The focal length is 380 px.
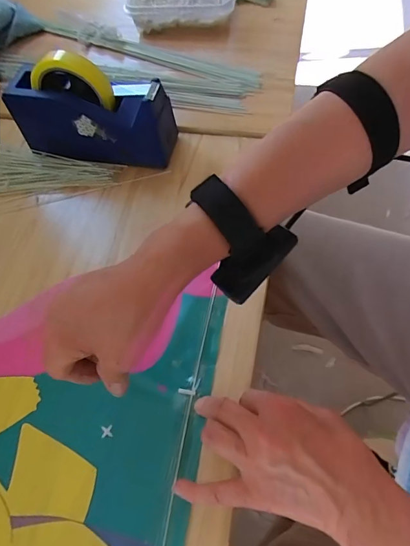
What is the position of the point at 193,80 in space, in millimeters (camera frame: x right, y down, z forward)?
(-17, -297, 583)

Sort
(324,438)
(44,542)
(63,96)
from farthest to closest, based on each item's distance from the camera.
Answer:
(63,96)
(44,542)
(324,438)

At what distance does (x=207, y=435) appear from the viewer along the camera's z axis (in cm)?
29.9

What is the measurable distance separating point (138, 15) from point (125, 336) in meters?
0.60

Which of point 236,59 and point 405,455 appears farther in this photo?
point 236,59

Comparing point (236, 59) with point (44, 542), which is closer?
point (44, 542)

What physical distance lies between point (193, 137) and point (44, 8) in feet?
1.77

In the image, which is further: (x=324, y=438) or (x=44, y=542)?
(x=44, y=542)

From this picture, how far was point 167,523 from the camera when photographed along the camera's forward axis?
0.32m

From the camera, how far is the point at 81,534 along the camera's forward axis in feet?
1.07

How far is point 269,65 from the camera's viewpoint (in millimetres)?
579

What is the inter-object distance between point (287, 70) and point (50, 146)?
14.49 inches

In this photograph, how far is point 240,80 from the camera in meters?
0.57

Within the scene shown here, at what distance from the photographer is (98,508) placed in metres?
0.34

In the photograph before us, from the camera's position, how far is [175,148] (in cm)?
52.8

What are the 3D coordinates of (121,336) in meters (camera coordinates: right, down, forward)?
(-0.055, 0.042, 0.250)

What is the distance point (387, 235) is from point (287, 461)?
29.2cm

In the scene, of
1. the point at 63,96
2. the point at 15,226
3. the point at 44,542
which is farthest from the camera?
the point at 15,226

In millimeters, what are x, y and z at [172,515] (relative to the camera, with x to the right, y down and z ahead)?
(-27, 207, 326)

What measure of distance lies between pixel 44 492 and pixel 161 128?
1.368ft

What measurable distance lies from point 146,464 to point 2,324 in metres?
0.22

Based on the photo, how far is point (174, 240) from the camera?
0.24m

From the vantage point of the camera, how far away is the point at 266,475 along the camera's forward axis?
27.2 cm
